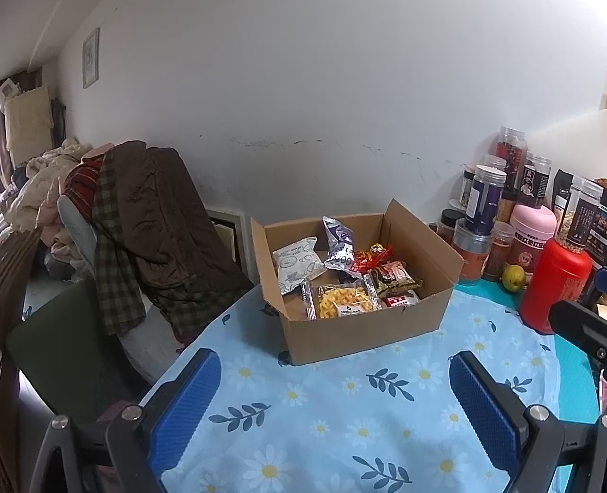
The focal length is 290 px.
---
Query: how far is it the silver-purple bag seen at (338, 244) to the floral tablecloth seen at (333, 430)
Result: Roughly 0.281 meters.
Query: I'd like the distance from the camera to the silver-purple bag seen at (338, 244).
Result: Roughly 0.462 meters.
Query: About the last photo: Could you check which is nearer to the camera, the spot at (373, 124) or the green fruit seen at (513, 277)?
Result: The green fruit seen at (513, 277).
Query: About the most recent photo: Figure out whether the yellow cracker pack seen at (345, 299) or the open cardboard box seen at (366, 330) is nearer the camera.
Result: The open cardboard box.
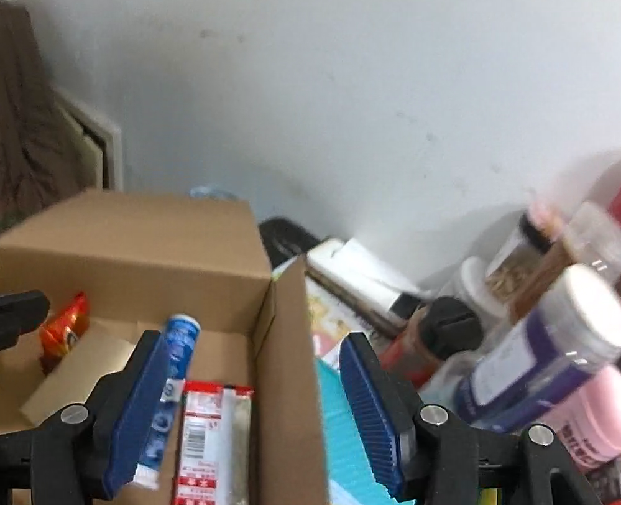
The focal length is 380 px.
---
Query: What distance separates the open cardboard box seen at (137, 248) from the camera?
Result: Roughly 0.278 meters.
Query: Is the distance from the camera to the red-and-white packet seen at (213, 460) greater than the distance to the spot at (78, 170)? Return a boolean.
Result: False
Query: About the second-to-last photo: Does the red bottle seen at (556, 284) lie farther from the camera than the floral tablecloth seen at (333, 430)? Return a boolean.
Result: True
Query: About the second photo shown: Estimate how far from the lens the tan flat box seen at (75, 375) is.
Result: Roughly 0.229 meters.
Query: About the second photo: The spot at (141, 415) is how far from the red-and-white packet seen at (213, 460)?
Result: Roughly 0.202 meters.
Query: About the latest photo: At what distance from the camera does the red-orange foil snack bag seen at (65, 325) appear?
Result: Roughly 0.246 meters.
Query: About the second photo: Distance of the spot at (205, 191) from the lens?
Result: Roughly 0.604 meters.
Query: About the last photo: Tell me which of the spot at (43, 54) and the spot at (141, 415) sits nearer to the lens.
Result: The spot at (141, 415).
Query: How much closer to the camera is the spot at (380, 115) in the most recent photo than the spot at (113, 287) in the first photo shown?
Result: 0.251 meters.
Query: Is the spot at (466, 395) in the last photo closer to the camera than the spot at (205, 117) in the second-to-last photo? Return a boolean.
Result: True
